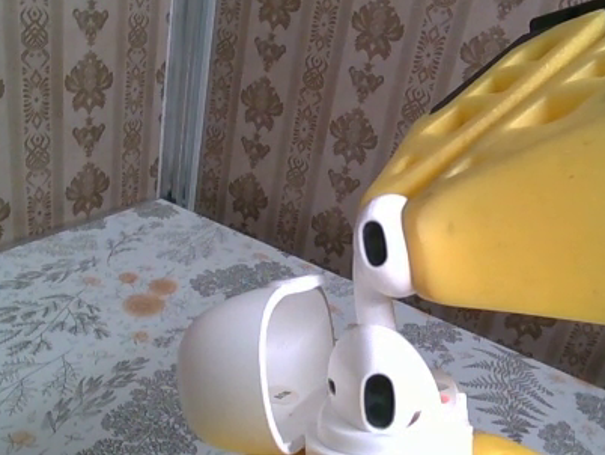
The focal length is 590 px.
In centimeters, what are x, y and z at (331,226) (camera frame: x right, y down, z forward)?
(4.2, -0.1, 80.7)

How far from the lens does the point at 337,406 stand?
6.9cm

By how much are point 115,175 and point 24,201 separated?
0.441 ft

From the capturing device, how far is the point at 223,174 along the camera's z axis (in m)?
0.88

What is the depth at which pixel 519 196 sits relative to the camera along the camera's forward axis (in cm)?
7.7

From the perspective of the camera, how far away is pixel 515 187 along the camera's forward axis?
0.08 m

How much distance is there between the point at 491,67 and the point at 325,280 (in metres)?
0.61

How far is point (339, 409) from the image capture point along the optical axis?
6.9 centimetres

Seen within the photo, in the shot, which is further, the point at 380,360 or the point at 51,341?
the point at 51,341

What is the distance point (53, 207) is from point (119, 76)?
18.1 centimetres

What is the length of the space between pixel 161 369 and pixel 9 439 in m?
0.13

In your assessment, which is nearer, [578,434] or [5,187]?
[578,434]

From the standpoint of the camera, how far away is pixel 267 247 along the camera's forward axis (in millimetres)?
778

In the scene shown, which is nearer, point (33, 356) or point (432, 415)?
point (432, 415)

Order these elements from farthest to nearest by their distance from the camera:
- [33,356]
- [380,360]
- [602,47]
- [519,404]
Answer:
[519,404] → [33,356] → [602,47] → [380,360]

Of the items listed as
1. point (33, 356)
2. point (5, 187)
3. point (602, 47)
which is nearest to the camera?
point (602, 47)

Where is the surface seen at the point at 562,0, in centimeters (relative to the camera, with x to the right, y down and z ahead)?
(26.8, -23.5, 58.4)

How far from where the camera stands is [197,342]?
2.83 inches

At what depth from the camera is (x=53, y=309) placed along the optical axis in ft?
1.93

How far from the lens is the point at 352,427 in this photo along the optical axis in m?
0.07

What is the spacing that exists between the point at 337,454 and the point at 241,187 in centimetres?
81.7

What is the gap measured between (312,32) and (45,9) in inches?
11.51

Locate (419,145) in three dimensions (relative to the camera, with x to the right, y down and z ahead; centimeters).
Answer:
(2.1, -1.5, 10.4)
